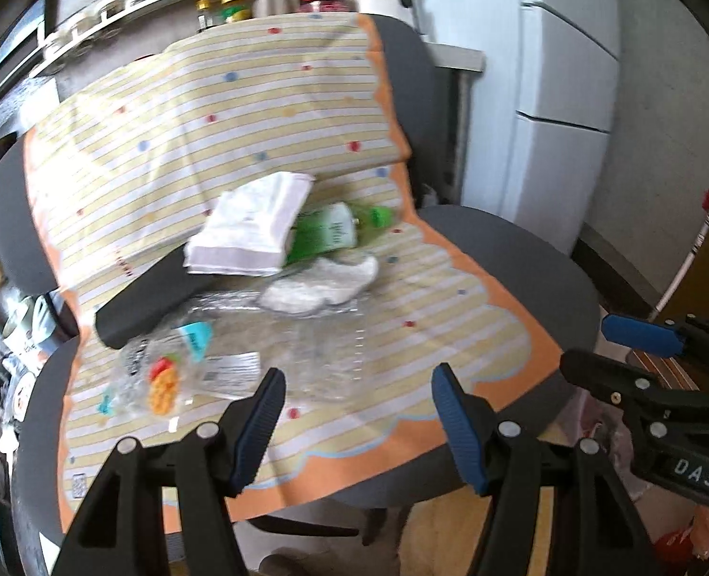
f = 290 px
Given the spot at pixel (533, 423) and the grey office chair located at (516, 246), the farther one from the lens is the grey office chair located at (516, 246).
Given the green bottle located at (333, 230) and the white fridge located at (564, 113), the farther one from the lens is the white fridge.
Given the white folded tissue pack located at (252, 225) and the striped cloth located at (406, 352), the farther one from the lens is the white folded tissue pack.
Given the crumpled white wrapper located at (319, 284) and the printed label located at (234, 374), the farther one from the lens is the crumpled white wrapper.
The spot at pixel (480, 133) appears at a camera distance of 59.9 centimeters.
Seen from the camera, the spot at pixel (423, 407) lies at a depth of 21.8 centimeters.
